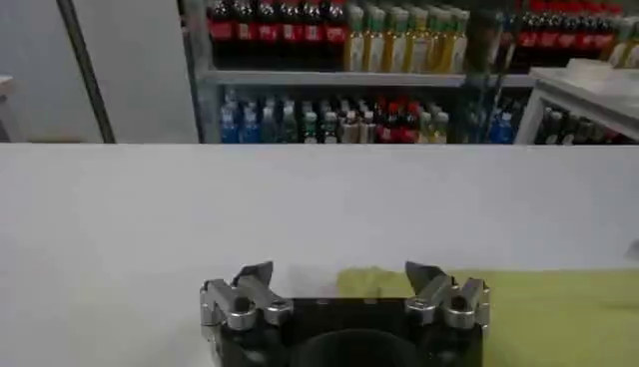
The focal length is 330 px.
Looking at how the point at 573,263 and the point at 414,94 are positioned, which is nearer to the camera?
the point at 573,263

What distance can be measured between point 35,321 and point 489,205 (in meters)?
0.414

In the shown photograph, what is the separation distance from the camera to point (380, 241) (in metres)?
0.308

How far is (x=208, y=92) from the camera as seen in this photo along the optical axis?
107.6 centimetres

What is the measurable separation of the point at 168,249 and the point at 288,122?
0.915 meters

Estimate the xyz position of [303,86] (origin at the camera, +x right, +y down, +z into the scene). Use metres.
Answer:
(-0.058, -0.389, 1.302)

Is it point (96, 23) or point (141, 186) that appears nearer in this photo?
point (141, 186)

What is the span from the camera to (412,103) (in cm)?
120.4

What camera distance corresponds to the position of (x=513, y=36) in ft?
3.277

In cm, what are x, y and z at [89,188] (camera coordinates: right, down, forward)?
(-24.8, 0.5, 35.5)

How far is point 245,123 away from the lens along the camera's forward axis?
45.19 inches

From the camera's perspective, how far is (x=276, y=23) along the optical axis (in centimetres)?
101.8

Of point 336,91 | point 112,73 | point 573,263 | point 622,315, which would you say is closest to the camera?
point 622,315

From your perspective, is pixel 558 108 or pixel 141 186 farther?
pixel 558 108

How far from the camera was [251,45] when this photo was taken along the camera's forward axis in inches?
41.23

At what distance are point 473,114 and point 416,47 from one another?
303 mm

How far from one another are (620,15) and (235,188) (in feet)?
5.155

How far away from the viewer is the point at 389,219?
1.103 ft

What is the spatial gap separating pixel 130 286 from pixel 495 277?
0.293m

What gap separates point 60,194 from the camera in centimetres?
34.2

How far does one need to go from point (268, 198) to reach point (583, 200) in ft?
1.188

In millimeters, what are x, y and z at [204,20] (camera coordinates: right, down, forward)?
(-351, -509, 1014)

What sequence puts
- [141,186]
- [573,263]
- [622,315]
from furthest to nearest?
[141,186]
[573,263]
[622,315]
